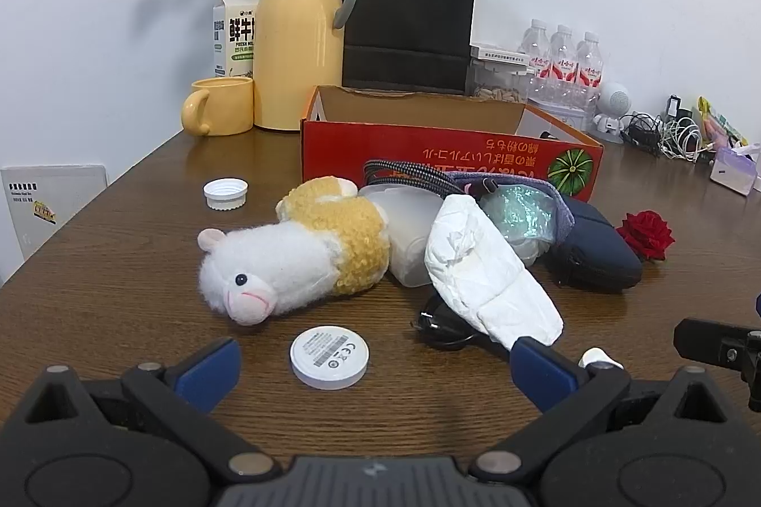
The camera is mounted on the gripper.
Q: A curtain is lowered over the photo from its top edge. Which of the white round disc or the yellow mug gets covered first?
A) the white round disc
B) the yellow mug
A: B
Q: Which of the image's two halves, right or left, should you print if you want the yellow mug out of the print?
A) right
B) left
A: A
Q: In which direction, left or right, would the yellow mug travel across the frame if it were brought toward the middle?
A) right
B) left
A: A
Q: Cutting a taut straight cable from the camera to each object, which object, the yellow thermos or the white bottle cap at (225, 194), gets the shorter cable?
A) the yellow thermos
B) the white bottle cap
A: B
